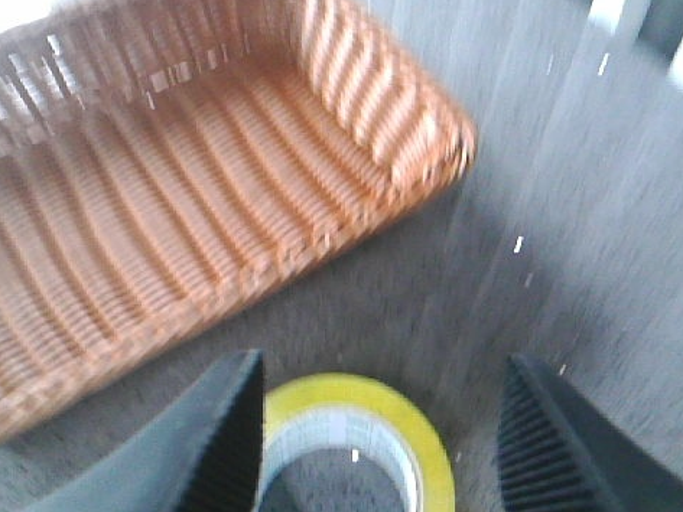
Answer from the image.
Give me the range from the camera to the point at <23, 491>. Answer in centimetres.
36.0 centimetres
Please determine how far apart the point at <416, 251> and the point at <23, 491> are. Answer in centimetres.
24.4 centimetres
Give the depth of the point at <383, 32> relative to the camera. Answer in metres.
0.447 metres
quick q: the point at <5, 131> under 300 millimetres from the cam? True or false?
false
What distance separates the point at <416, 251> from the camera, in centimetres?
44.0 centimetres
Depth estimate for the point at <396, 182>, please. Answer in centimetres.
44.8 centimetres
